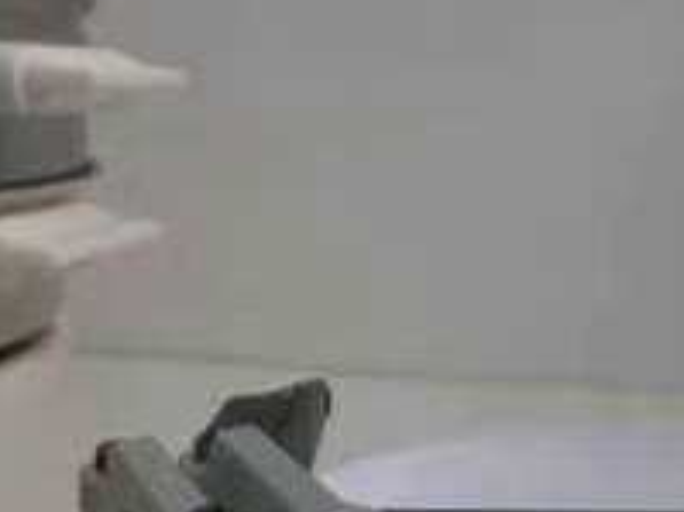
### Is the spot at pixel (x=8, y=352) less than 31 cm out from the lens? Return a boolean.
False

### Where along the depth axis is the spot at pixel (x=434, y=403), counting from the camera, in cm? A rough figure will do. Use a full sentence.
Looking through the camera, the spot at pixel (x=434, y=403) is about 67 cm away.

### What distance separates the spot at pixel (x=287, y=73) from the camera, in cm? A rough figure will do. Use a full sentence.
From the lens, the spot at pixel (x=287, y=73) is about 72 cm away.

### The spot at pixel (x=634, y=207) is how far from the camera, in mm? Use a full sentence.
The distance between the lens and the spot at pixel (x=634, y=207) is 689 mm.

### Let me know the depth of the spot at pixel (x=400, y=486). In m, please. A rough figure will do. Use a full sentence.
Relative to the camera, the spot at pixel (x=400, y=486) sits at a depth of 0.49 m.

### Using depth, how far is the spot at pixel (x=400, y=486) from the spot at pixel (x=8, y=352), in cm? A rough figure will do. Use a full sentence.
The 3D distance between the spot at pixel (x=400, y=486) and the spot at pixel (x=8, y=352) comes to 17 cm.

